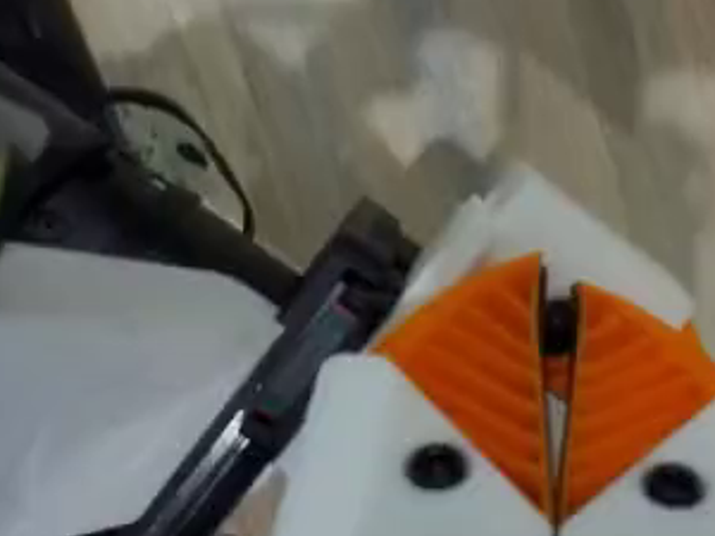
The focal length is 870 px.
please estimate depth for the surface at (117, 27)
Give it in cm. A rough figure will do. 39
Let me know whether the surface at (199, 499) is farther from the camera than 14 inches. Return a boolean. false
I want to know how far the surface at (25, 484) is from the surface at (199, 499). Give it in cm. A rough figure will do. 5
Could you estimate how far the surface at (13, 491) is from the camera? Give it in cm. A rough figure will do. 16
